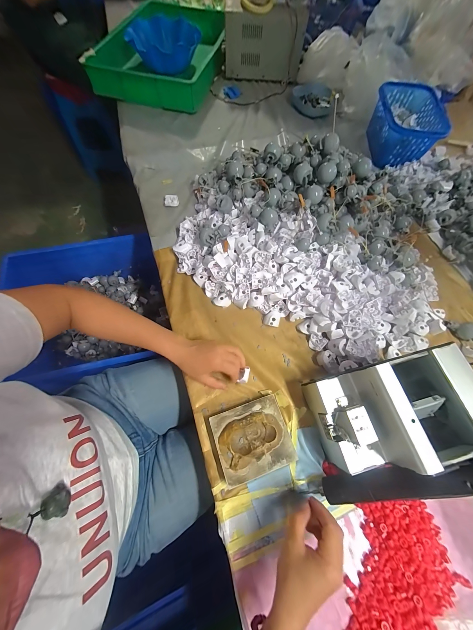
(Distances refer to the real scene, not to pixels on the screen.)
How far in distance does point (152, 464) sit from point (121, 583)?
62.9 cm

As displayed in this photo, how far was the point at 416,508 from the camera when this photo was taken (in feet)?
1.121

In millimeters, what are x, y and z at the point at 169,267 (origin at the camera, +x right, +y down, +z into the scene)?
(-153, -109, 502)

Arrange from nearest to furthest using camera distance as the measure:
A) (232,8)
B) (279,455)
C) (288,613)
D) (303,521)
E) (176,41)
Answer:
(288,613)
(303,521)
(279,455)
(232,8)
(176,41)

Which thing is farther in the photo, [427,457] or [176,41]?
[176,41]

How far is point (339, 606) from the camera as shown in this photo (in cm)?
30.5

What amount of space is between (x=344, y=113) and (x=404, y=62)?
0.263m

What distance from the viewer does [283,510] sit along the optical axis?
342 millimetres

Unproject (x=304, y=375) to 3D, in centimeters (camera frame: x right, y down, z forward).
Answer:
(12.8, 11.3, 41.2)

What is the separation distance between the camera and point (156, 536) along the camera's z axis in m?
0.396

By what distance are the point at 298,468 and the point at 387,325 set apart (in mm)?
325

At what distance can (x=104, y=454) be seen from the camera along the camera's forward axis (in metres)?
0.351

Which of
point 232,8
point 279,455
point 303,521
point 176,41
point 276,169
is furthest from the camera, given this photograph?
point 176,41

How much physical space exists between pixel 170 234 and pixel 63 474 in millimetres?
469

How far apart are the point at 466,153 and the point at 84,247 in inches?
51.55

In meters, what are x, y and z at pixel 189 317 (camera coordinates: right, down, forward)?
(-0.097, 0.004, 0.454)

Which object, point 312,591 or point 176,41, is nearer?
point 312,591

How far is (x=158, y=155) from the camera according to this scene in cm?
67.0

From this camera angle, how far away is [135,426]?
16.87 inches

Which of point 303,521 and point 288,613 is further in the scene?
point 303,521

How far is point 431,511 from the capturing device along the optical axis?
0.349 metres

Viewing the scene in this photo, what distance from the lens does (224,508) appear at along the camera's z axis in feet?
1.109

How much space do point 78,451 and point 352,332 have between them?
0.435 m
